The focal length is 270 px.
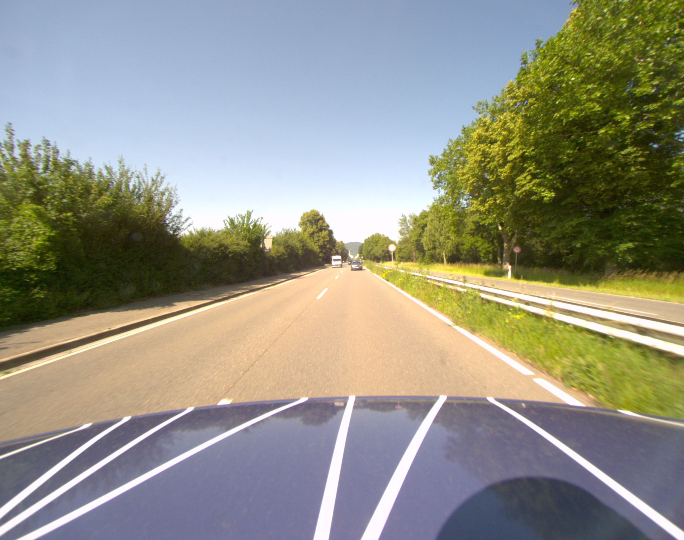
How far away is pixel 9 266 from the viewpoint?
6.96 m

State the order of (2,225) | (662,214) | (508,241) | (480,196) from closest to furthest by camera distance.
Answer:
1. (2,225)
2. (662,214)
3. (480,196)
4. (508,241)

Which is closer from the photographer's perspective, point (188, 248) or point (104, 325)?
point (104, 325)

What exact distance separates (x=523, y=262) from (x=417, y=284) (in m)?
36.3

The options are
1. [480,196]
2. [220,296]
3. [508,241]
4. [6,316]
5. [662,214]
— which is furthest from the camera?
[508,241]

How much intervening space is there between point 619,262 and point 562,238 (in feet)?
9.55

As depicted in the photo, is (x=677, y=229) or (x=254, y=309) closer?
(x=254, y=309)

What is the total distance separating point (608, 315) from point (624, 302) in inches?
191

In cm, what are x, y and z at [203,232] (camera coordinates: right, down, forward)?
(-817, -223, 1630)

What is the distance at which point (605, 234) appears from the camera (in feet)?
50.2

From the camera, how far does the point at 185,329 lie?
732cm

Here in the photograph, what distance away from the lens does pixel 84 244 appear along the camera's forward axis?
8.84 metres

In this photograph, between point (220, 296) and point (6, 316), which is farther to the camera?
point (220, 296)

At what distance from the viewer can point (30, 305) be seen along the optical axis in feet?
23.1

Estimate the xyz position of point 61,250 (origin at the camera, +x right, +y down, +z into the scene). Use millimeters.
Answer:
(-8068, -577, 8098)

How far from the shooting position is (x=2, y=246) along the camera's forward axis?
725 centimetres

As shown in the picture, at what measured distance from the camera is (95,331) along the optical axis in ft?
22.5

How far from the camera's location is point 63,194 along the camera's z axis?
26.2ft

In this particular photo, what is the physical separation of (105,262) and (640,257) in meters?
25.4

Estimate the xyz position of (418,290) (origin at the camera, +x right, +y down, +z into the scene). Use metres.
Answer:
(3.33, 0.87, 11.50)

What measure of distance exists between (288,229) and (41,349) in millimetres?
40901

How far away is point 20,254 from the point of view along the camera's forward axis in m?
7.01

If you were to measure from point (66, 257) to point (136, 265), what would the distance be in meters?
2.78
